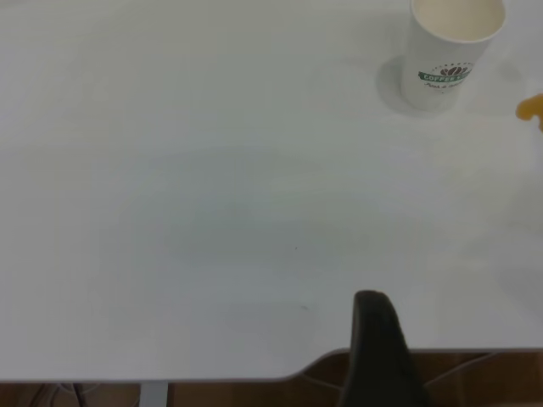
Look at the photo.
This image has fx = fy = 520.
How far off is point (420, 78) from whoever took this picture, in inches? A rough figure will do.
Around 21 in.
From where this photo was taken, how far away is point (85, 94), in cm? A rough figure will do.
Close to 59 cm.
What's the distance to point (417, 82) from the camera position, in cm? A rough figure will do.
It's roughly 54 cm from the lens.
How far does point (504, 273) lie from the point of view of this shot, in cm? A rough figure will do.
Roughly 50 cm.
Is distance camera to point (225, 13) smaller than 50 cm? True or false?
False.
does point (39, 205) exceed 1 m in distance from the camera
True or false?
False.
